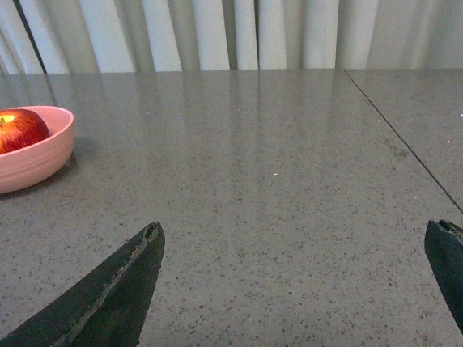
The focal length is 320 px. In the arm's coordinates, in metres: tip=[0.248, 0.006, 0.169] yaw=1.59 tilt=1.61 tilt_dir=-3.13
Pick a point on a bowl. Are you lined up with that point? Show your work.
Bowl: at (25, 167)
Where the gripper would land, going straight down: below the picture
Gap right in the picture ≈ -0.225 m
Gap up in the picture ≈ 0.177 m
Picture right, in the arm's axes = (cos(yaw), sin(yaw)) = (cos(1.59), sin(1.59)) = (-0.019, 1.000)
Picture up, in the arm's axes = (-sin(yaw), cos(yaw)) = (-1.000, -0.019)
Move = gap right * picture right + gap up * picture up = -0.225 * (-0.019, 1.000) + 0.177 * (-1.000, -0.019) = (-0.173, -0.228) m
Goal = tip + move = (0.248, 0.006) + (-0.173, -0.228) = (0.075, -0.222) m
Distance to move = sqrt((-0.173)^2 + (-0.228)^2) = 0.286 m
Lined up (within 0.02 m)? 0.286 >= 0.02, so no
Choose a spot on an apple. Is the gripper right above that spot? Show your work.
Apple: at (23, 129)
Where the gripper would land, going straight down: below the picture
Gap right in the picture ≈ -0.248 m
Gap up in the picture ≈ 0.222 m
Picture right, in the arm's axes = (cos(yaw), sin(yaw)) = (cos(1.59), sin(1.59)) = (-0.019, 1.000)
Picture up, in the arm's axes = (-sin(yaw), cos(yaw)) = (-1.000, -0.019)
Move = gap right * picture right + gap up * picture up = -0.248 * (-0.019, 1.000) + 0.222 * (-1.000, -0.019) = (-0.217, -0.252) m
Goal = tip + move = (0.248, 0.006) + (-0.217, -0.252) = (0.031, -0.246) m
Distance to move = sqrt((-0.217)^2 + (-0.252)^2) = 0.333 m
Lined up (within 0.02 m)? 0.333 >= 0.02, so no
